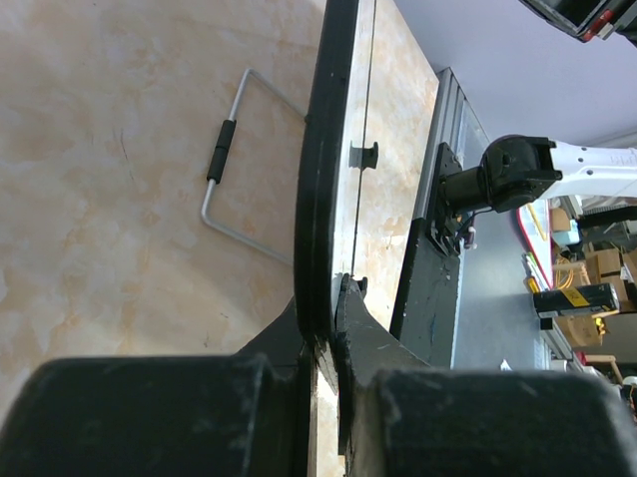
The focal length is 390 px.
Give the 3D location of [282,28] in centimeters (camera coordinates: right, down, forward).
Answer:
(-3.6, -20.6, 38.1)

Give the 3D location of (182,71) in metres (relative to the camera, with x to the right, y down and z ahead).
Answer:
(-0.099, -0.121, 0.282)

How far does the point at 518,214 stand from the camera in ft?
2.831

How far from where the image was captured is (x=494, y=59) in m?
0.712

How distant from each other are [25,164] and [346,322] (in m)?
0.196

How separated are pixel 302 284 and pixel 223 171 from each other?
0.236 m

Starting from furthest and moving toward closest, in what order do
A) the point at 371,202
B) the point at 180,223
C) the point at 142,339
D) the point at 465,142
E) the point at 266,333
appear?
the point at 465,142, the point at 371,202, the point at 180,223, the point at 142,339, the point at 266,333

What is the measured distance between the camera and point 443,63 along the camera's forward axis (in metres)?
0.743

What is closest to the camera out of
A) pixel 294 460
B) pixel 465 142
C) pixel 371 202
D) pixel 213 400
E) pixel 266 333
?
pixel 213 400

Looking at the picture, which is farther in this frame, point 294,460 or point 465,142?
point 465,142

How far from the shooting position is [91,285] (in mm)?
211

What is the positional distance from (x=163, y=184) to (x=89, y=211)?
0.050m

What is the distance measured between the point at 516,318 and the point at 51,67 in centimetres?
77.6

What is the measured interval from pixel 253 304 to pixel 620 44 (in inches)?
29.79

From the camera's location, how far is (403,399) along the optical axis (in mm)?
32

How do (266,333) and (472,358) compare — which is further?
(472,358)

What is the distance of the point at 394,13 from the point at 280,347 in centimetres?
65.8

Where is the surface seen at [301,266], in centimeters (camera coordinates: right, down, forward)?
(-0.3, 0.5, 7.5)

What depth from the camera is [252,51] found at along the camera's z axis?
1.121 feet

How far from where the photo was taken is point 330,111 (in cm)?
7.2

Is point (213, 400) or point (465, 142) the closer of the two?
point (213, 400)

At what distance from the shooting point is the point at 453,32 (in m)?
0.692

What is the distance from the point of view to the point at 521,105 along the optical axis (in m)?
0.774
